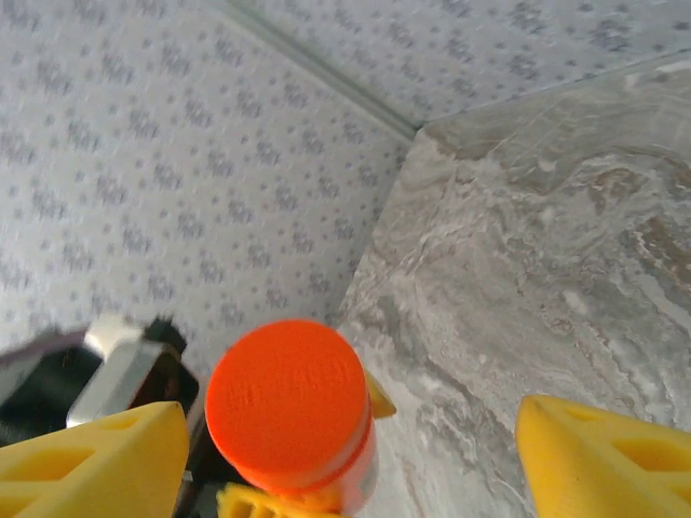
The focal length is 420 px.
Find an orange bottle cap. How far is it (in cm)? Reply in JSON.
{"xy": [286, 394], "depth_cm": 13.0}
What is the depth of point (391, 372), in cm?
57.5
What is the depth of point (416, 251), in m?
0.64
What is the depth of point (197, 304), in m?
0.73
